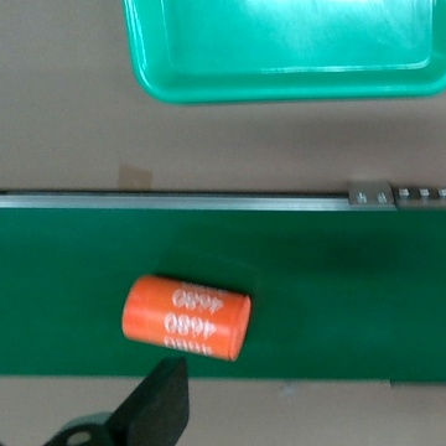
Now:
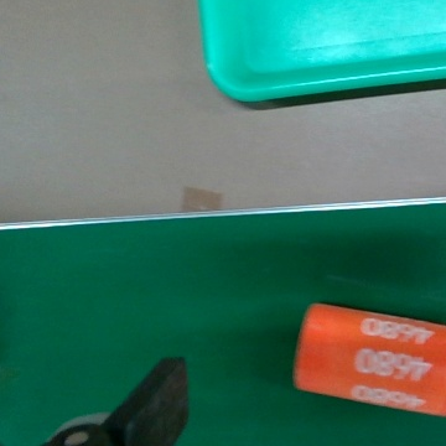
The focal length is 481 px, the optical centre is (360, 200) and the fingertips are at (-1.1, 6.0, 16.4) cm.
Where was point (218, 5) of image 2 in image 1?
[143, 15]
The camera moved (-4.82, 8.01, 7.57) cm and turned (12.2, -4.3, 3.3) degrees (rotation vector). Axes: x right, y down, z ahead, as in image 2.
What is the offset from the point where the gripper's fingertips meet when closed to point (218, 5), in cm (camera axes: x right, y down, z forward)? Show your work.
In image 1: (143, 15)
Lens distortion: small
Without the rotation = (143, 15) rotated by (-12.2, 4.3, -3.3) degrees = (189, 139)
Disparity in y = 139 - 5 = 134 px
Pixels from centre = 139 - 200 = -61 px
Depth = (focal length · move down - pixels from centre · move ahead) / disparity = (481 · 8.01 - (-61) · 7.57) / 134 = (3852.81 - (-461.77)) / 134 = 4314.58 / 134 = 32.2 cm
Right of the camera = (x - centre x) · depth / focal length = (218 - 360) · 32.2 / 481 = -9.5 cm
Down from the camera = (y - centre y) · depth / focal length = (5 - 200) · 32.2 / 481 = -13.1 cm
From the fingertips = (right, down, depth) - fingertips = (-9.5, -13.1, 32.2) - (-1.1, 6.0, 16.4) = (-8.4, -19.1, 15.8) cm
Between the fingers? no
